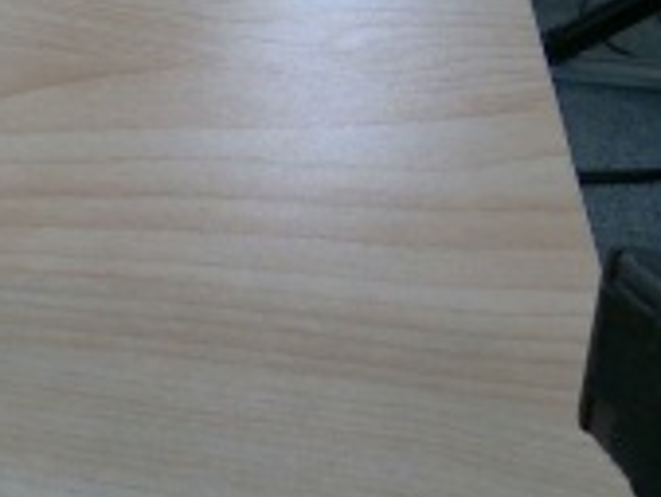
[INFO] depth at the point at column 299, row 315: 15.4 cm.
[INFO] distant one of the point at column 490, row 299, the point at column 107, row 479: The point at column 490, row 299.
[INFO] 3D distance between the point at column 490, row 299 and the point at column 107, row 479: 7.8 cm.
